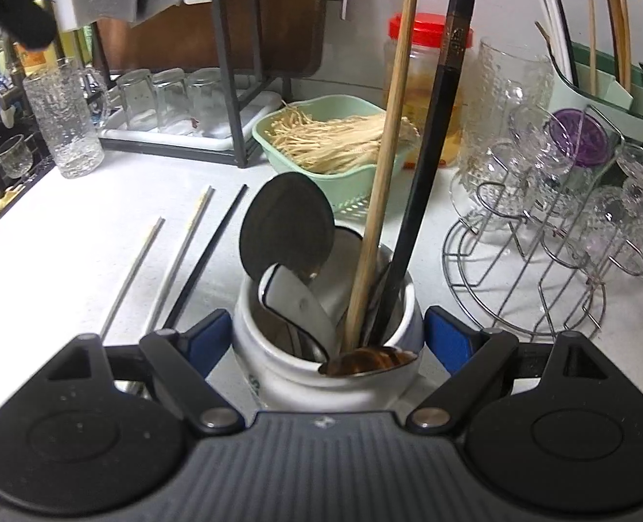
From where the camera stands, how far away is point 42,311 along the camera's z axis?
27.3 cm

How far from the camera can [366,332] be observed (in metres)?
0.13

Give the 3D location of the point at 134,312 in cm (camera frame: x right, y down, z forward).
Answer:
(-16.0, 4.7, 27.8)

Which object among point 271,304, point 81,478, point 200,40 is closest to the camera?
point 81,478

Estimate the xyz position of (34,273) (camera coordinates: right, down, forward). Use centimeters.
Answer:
(-31.5, 2.3, 30.4)

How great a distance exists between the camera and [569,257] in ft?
0.98

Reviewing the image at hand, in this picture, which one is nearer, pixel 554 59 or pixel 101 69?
pixel 554 59

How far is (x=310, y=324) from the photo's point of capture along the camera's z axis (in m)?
0.12

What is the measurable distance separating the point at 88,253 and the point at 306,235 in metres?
0.32

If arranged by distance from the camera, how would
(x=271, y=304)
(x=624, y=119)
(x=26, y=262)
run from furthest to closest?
(x=26, y=262), (x=624, y=119), (x=271, y=304)

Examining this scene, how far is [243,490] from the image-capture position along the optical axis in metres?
0.04

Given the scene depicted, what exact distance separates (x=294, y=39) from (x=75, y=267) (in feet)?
1.16

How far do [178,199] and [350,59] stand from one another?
0.29 metres

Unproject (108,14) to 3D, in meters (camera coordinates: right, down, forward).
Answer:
(-0.271, -0.299, 0.313)

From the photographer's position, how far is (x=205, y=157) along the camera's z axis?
416 millimetres

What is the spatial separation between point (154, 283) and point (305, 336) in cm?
23.1

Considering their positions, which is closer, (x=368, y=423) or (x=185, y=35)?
(x=368, y=423)

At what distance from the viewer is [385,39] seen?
1.307ft

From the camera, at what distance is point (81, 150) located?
15.85 inches

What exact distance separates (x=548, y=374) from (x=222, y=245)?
0.30 m

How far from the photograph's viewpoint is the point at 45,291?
0.29m

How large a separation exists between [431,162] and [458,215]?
10.56 inches
